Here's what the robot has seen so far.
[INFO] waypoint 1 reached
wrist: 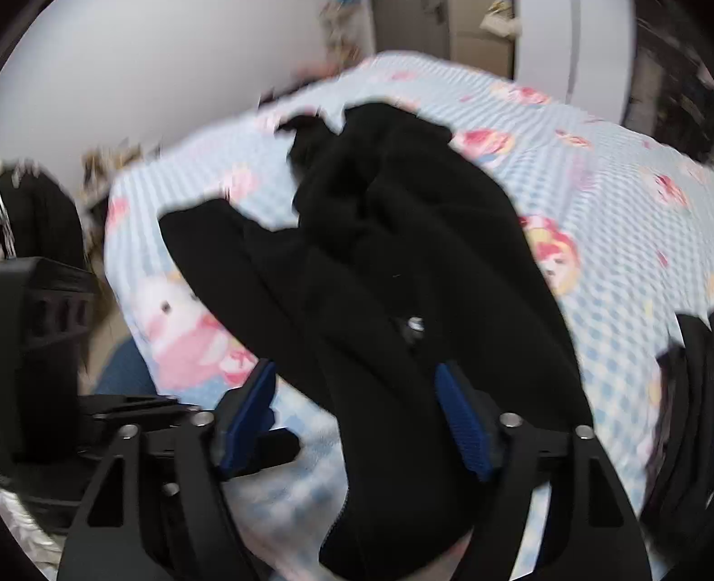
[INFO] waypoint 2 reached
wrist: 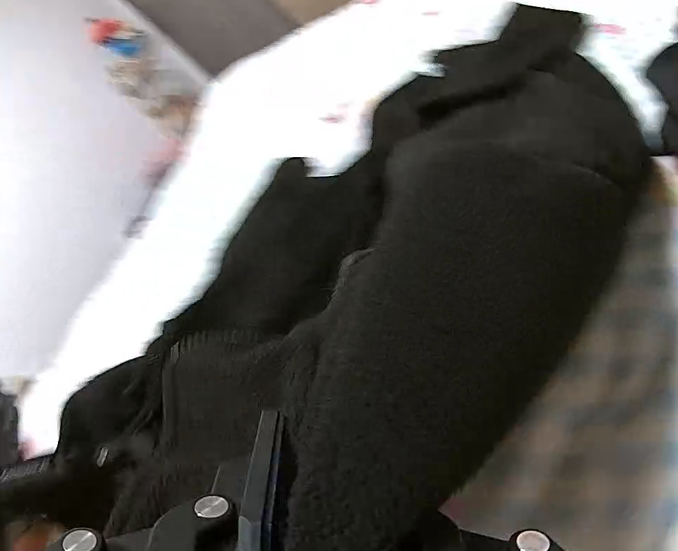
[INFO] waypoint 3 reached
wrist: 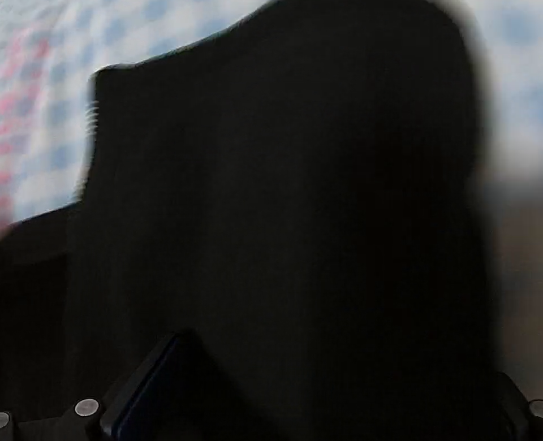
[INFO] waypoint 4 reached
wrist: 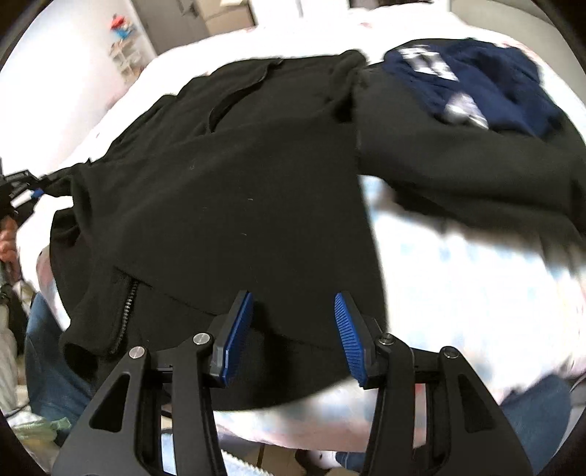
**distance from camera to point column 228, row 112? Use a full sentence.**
Point column 228, row 112 has a depth from the camera of 12.7 inches.

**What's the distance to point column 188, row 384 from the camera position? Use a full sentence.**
The camera is separated from point column 188, row 384 by 2.1 inches.

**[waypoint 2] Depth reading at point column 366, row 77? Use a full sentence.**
The estimated depth of point column 366, row 77 from the camera is 28.2 inches.

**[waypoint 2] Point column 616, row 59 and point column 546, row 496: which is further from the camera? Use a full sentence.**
Of point column 616, row 59 and point column 546, row 496, the one with the larger depth is point column 616, row 59.

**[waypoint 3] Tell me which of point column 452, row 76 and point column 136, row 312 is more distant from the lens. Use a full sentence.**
Of point column 452, row 76 and point column 136, row 312, the one farther from the camera is point column 136, row 312.

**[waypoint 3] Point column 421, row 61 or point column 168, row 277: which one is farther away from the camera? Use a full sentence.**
Of point column 421, row 61 and point column 168, row 277, the one sitting further away is point column 168, row 277.

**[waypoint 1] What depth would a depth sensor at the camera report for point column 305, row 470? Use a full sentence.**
Point column 305, row 470 is at a depth of 6.7 inches.

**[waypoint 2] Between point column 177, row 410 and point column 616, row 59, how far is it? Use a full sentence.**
A straight line from point column 616, row 59 to point column 177, row 410 would be 19.8 inches long.

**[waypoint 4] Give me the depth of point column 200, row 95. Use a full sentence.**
The distance between the lens and point column 200, row 95 is 15.4 inches.

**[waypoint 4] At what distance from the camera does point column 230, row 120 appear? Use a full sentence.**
Point column 230, row 120 lies at roughly 12.0 inches from the camera.

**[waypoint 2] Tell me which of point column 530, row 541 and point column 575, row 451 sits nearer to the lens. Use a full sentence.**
Comparing how far point column 530, row 541 and point column 575, row 451 are from the camera, the nearer is point column 530, row 541.

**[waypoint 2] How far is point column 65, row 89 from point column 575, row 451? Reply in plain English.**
Straight-line distance, point column 65, row 89 to point column 575, row 451: 109.2 inches.

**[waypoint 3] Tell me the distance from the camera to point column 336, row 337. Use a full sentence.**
Point column 336, row 337 sits 3.4 inches from the camera.

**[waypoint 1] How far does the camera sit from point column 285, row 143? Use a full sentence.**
The distance from the camera to point column 285, row 143 is 21.9 inches.

